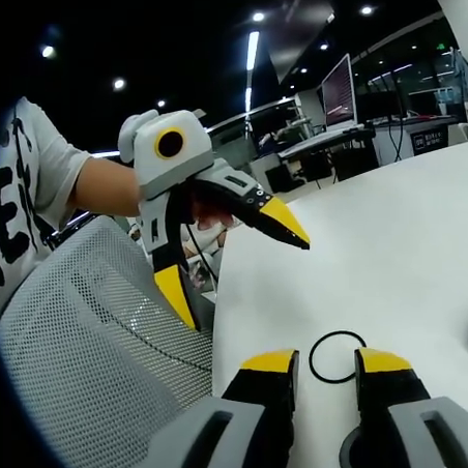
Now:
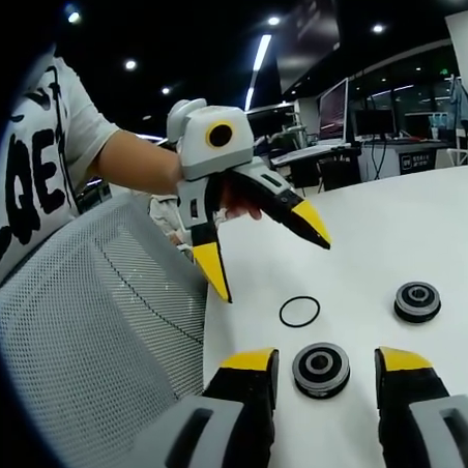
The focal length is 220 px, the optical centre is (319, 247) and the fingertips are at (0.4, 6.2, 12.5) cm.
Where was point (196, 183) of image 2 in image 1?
[156, 201]
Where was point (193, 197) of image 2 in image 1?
[153, 217]
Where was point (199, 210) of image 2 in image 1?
[159, 231]
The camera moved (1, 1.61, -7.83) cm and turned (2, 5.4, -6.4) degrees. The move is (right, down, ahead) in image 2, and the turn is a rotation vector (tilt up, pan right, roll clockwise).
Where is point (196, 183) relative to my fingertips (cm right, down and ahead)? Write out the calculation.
Same point in image 1: (156, 201)
Lens distortion: too large to triangulate
Depth by eye ~ 18.4 cm
Right of the camera ~ -12.0 cm
Down from the camera ~ -6.2 cm
Offset = (right, down, depth) - fingertips = (-12.0, -6.2, 18.4) - (0.4, 6.2, 12.5) = (-12.4, -12.4, 5.9) cm
If I closed now, would that point be between the fingertips? no
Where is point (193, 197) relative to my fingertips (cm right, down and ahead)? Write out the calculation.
Same point in image 1: (153, 217)
Lens distortion: too large to triangulate
Depth by eye ~ 17.5 cm
Right of the camera ~ -11.7 cm
Down from the camera ~ -4.6 cm
Offset = (right, down, depth) - fingertips = (-11.7, -4.6, 17.5) - (0.4, 6.2, 12.5) = (-12.1, -10.8, 5.0) cm
If I closed now, would that point be between the fingertips? no
